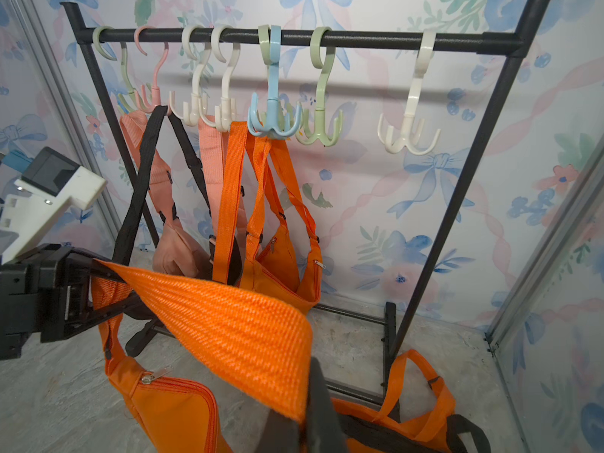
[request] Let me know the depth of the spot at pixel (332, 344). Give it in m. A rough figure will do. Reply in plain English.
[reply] 0.62 m, roughly.
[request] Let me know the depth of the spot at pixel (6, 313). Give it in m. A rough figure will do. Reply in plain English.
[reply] 0.19 m, roughly.
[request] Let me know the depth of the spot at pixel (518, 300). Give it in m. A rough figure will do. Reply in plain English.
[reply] 0.57 m, roughly.
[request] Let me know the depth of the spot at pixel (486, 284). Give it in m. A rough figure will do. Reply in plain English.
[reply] 0.61 m, roughly.
